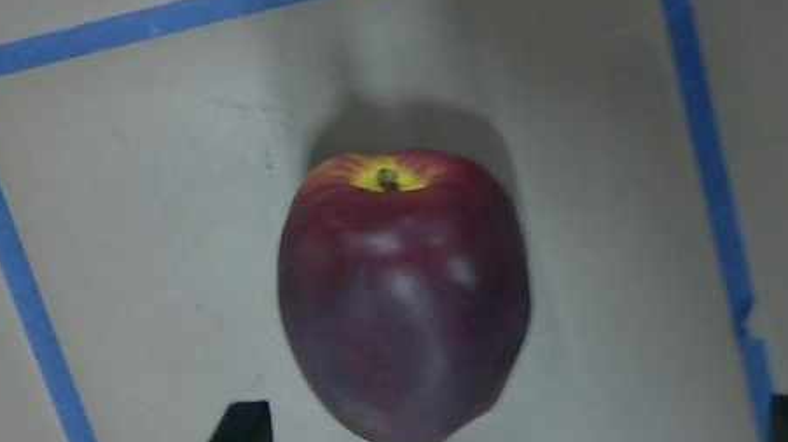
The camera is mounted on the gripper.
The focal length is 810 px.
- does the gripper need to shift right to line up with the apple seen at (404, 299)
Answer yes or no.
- No.
